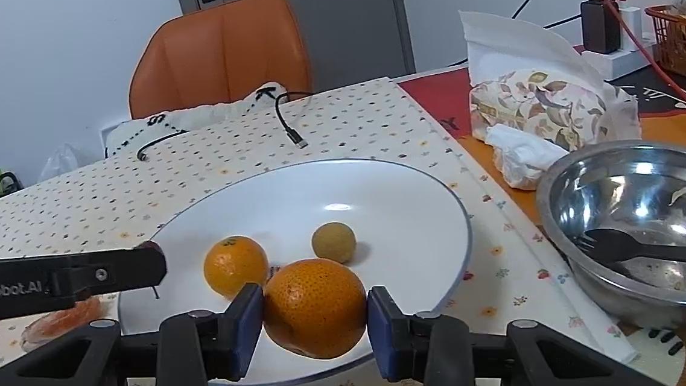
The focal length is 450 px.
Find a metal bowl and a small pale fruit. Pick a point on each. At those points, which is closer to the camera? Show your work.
Metal bowl: pixel (668, 195), depth ≈ 21.5 cm
Small pale fruit: pixel (333, 241), depth ≈ 27.7 cm
Compare the depths: 21.5 < 27.7
Answer: metal bowl
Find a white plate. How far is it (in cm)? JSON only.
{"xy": [410, 225], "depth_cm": 28.0}
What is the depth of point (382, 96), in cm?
57.4
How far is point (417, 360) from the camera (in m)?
0.09
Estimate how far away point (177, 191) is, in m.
0.46
